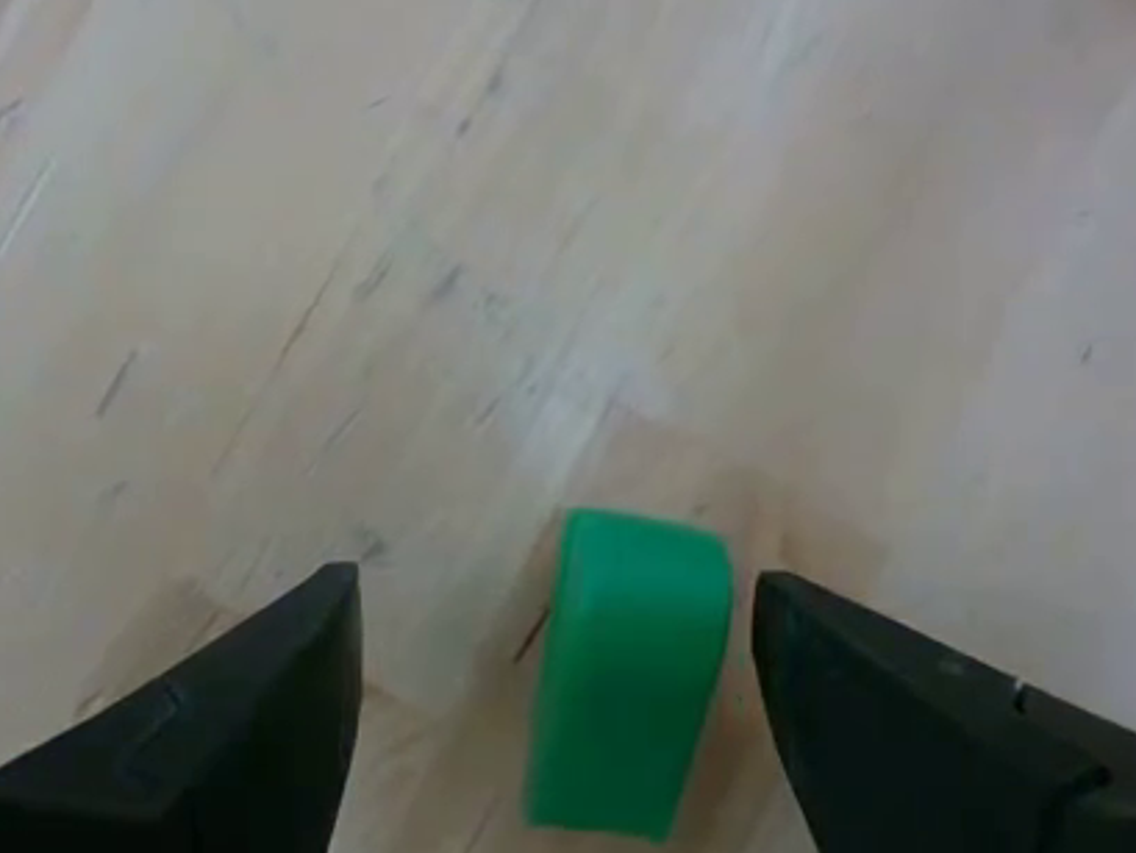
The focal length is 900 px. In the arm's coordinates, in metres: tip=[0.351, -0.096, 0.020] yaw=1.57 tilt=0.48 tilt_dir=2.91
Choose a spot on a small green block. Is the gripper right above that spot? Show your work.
Small green block: at (631, 671)
Where the gripper would land: (543, 601)
Gap right in the picture: about 0.008 m
Gap up in the picture: about -0.008 m
Picture right, in the arm's axes = (cos(yaw), sin(yaw)) = (cos(1.57), sin(1.57)) = (0.001, 1.000)
Picture up, in the arm's axes = (-sin(yaw), cos(yaw)) = (-1.000, 0.001)
Move = gap right * picture right + gap up * picture up = 0.008 * (0.001, 1.000) + (-0.008) * (-1.000, 0.001) = (0.008, 0.008) m
New position = tip + move = (0.351, -0.096) + (0.008, 0.008) = (0.359, -0.088) m
Length of the move = sqrt(0.008^2 + 0.008^2) = 0.011 m
Lined up (within 0.02 m)? 0.011 < 0.02, so yes
